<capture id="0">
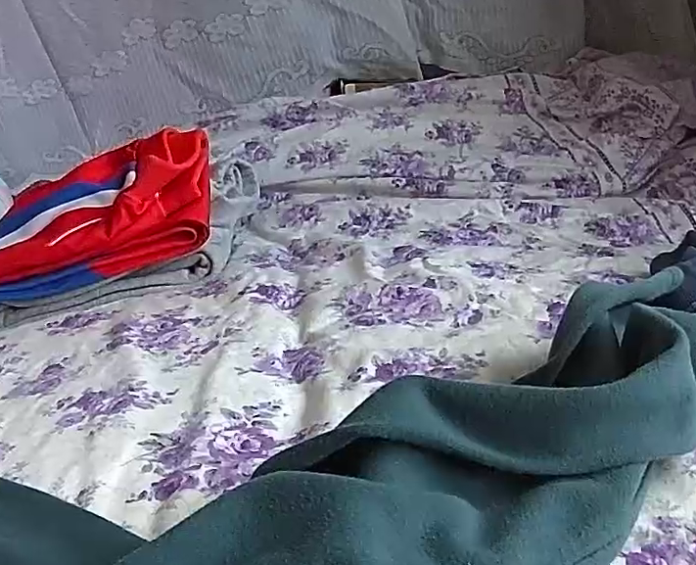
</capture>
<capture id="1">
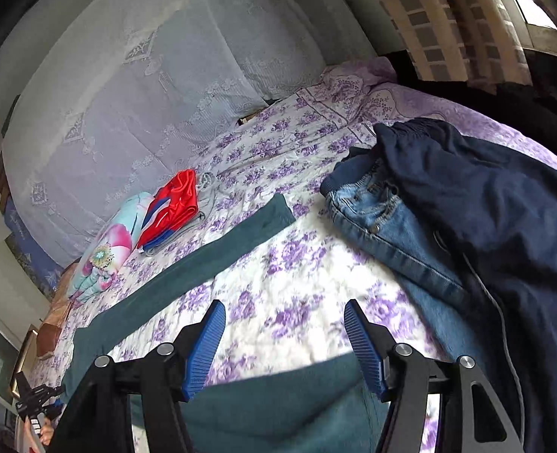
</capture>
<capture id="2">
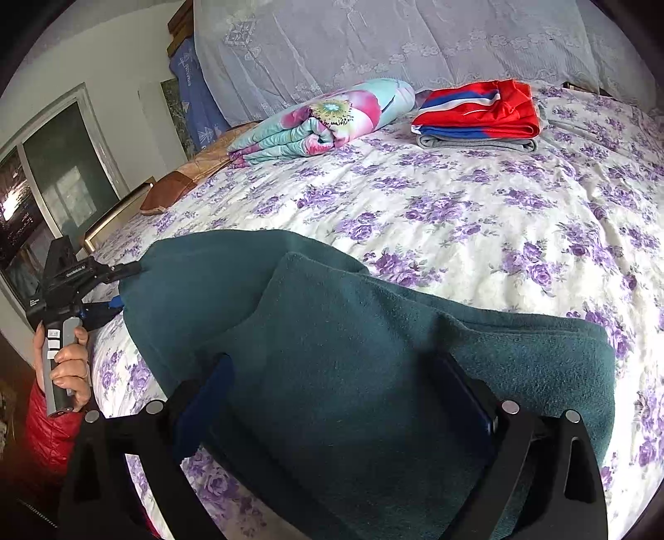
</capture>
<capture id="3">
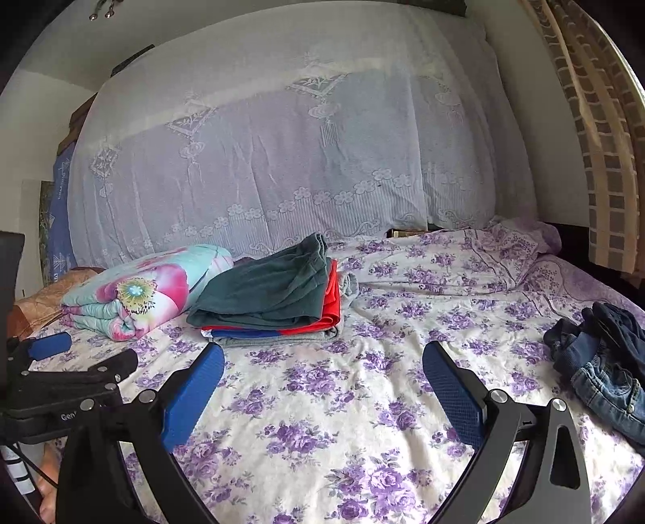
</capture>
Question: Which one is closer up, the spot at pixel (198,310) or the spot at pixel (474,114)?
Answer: The spot at pixel (198,310)

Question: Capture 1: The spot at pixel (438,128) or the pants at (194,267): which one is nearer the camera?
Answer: The spot at pixel (438,128)

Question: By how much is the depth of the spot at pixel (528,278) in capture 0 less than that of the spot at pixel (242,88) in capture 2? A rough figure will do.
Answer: 417 millimetres

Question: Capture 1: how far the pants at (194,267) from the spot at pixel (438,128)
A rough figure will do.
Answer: 460 millimetres

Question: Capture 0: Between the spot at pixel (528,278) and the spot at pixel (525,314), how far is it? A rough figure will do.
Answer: 59 millimetres

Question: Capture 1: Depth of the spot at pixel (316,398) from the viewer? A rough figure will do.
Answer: 136 millimetres

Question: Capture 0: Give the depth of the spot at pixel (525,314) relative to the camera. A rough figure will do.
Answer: 348 millimetres

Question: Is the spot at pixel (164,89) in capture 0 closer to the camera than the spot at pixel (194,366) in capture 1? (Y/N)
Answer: N

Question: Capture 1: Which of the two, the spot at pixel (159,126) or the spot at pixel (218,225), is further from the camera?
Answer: The spot at pixel (159,126)

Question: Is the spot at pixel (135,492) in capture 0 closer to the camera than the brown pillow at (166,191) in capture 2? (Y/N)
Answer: Y

